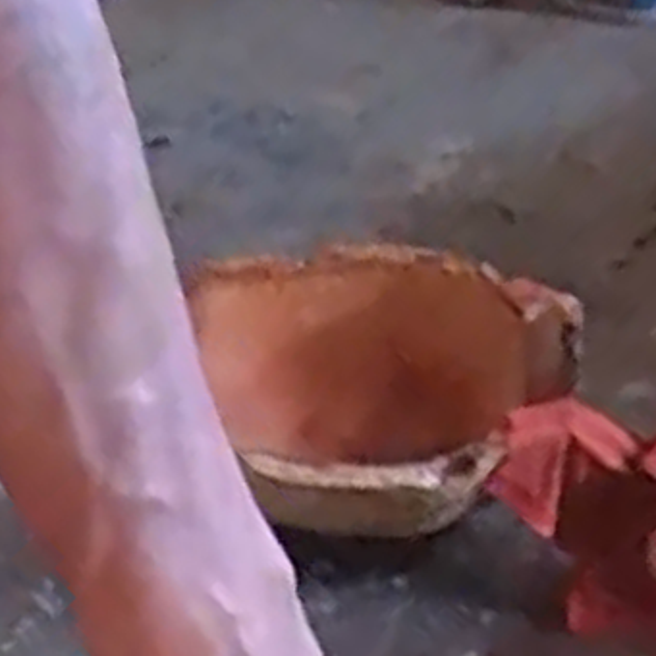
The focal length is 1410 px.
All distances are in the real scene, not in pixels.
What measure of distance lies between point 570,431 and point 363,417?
0.28 m

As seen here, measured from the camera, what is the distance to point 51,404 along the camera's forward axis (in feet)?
1.06

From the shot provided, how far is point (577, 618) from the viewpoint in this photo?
1.05 m

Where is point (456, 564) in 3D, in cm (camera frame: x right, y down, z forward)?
(10.0, 18.4, 109.0)

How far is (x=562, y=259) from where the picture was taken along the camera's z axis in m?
1.50

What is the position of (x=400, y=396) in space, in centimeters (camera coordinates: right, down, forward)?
(6.3, 5.9, 121.4)

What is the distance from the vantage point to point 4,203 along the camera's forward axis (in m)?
0.32

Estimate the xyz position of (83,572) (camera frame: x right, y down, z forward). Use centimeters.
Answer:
(-5.6, 5.6, 32.5)

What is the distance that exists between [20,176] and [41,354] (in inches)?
1.60

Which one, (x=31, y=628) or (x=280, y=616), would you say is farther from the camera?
(x=31, y=628)

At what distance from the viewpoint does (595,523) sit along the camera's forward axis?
105.1 centimetres

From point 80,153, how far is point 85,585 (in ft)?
0.34

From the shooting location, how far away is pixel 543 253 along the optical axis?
5.014 feet

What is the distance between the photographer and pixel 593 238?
1.48 meters

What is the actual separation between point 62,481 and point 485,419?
2.812 ft

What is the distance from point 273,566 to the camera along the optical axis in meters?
0.35

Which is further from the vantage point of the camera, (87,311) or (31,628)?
(31,628)

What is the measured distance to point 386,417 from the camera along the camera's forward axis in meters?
1.22

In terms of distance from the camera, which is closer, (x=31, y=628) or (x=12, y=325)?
(x=12, y=325)

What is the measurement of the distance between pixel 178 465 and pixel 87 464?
0.02m

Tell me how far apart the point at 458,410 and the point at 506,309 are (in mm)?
104
